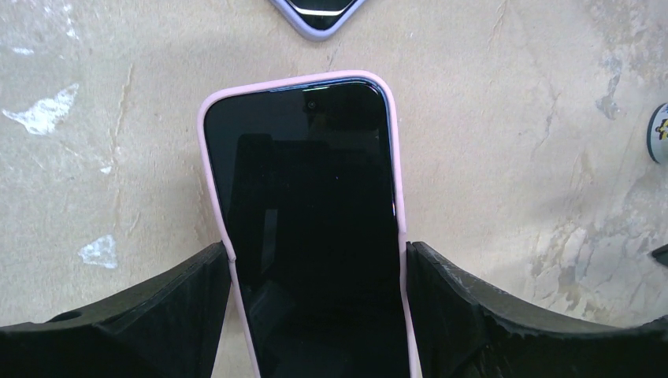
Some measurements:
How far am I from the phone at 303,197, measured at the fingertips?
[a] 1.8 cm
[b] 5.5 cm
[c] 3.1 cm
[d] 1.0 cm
c
